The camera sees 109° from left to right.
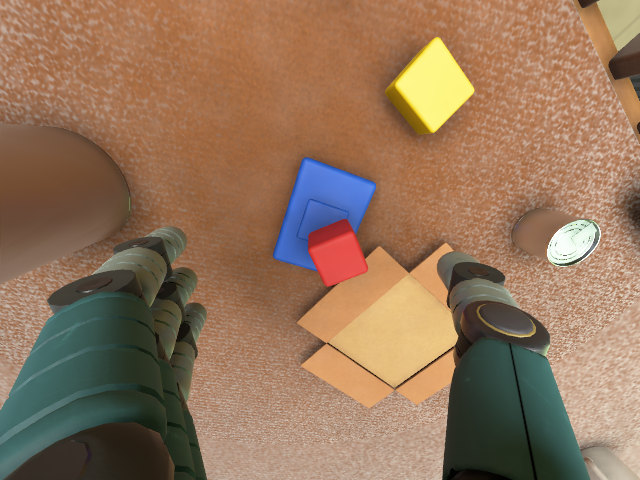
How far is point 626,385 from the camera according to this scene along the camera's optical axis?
42.7 centimetres

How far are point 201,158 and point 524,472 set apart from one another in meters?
0.305

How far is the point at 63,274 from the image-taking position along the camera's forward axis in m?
0.296

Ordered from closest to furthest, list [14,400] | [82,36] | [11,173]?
[14,400] → [11,173] → [82,36]

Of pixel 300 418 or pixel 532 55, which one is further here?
pixel 300 418

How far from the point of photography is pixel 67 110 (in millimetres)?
231

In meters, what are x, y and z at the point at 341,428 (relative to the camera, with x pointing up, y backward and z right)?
(-0.359, -0.438, 0.041)

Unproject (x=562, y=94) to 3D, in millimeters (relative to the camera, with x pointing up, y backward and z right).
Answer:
(154, -244, 257)

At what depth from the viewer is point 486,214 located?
290mm

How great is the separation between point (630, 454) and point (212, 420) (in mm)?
910

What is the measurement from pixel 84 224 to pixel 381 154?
0.303m

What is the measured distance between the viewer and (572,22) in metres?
0.221

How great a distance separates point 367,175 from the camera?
26.6cm

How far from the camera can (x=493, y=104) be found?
245 mm

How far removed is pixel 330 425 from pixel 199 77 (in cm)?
56.7

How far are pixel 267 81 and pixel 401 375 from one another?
45.2cm

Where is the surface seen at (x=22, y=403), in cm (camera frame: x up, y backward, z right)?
(-3.7, -5.1, -6.6)

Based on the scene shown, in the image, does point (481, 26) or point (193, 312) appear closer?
point (193, 312)

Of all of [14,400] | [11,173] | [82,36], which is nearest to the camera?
[14,400]

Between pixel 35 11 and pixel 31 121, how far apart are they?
3.78 inches

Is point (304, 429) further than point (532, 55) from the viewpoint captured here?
Yes

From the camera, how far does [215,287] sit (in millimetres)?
313

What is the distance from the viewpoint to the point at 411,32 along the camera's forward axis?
219 mm
